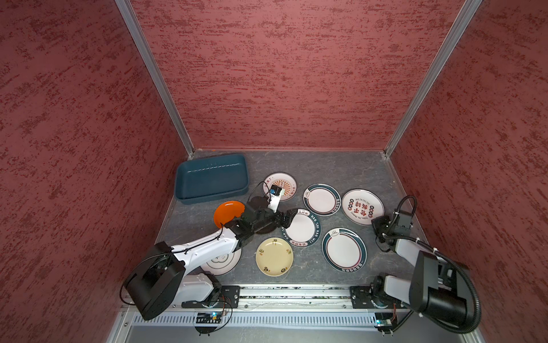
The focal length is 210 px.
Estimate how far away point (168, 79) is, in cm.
95.3
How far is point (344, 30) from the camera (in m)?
0.791
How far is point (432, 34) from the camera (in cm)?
81.6
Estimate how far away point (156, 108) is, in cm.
94.7
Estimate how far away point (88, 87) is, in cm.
60.4
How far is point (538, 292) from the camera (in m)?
0.543
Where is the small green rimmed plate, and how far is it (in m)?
(320, 199), 1.028 m
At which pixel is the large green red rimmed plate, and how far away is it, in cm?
(344, 249), 87.9 cm
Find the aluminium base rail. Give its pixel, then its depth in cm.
(269, 297), 76.4 cm
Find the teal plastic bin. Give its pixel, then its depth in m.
(199, 180), 1.085 m
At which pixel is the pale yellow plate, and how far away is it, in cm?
(274, 256), 84.7 cm
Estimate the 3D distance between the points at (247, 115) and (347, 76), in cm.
52.1
